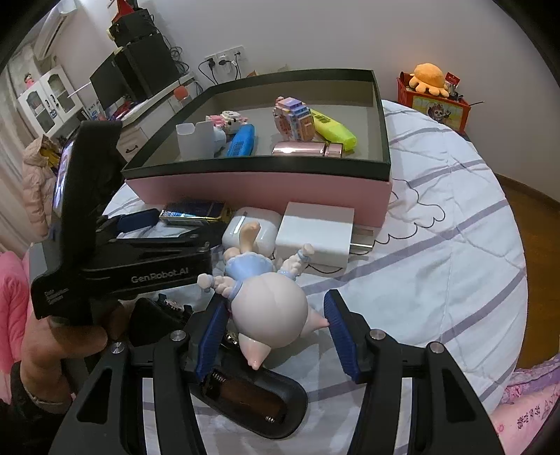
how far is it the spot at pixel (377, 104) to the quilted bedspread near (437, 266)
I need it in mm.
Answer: roughly 163 millimeters
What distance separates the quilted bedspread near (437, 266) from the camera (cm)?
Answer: roughly 12.2 centimeters
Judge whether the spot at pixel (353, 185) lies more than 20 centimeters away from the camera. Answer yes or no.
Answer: no
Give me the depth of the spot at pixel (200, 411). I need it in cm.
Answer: roughly 10.6 centimeters
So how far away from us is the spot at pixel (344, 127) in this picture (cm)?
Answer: roughly 19.7 centimeters
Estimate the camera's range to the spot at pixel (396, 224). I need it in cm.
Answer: roughly 14.8 centimeters
